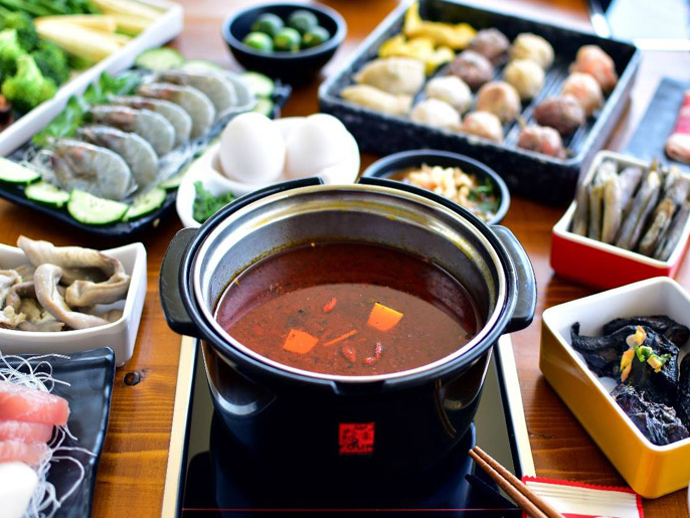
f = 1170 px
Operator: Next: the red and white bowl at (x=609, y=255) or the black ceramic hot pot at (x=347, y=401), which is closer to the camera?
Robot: Pretty sure it's the black ceramic hot pot.
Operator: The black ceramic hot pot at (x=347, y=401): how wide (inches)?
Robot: Maybe 9 inches.
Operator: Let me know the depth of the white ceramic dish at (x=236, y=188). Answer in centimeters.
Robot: 95 centimeters, roughly.
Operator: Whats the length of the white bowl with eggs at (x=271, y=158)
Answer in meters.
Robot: I'd guess 0.14 meters.
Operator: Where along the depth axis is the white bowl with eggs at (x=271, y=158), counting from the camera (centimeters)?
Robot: It's 95 centimeters away.
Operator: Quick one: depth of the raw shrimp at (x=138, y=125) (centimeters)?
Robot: 105 centimeters from the camera.
